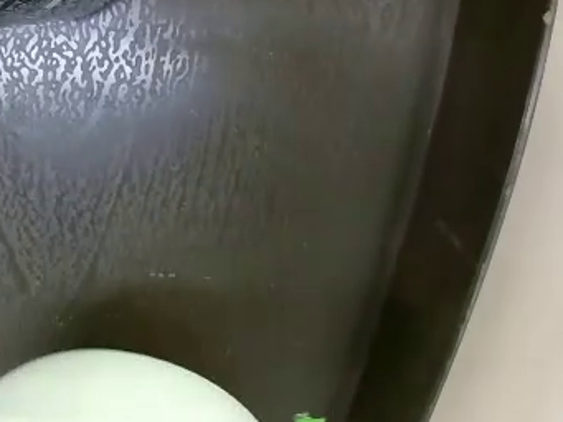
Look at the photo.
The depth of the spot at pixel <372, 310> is 7.9 inches.
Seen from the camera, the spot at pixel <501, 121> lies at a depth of 6.4 inches.
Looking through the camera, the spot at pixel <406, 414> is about 7.6 inches away.
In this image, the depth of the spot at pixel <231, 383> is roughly 8.1 inches.
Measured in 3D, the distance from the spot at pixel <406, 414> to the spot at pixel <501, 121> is 4.0 inches.
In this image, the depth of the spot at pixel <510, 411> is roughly 8.7 inches.
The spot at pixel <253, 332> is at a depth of 7.8 inches.
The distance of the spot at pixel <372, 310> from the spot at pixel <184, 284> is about 2.5 inches.
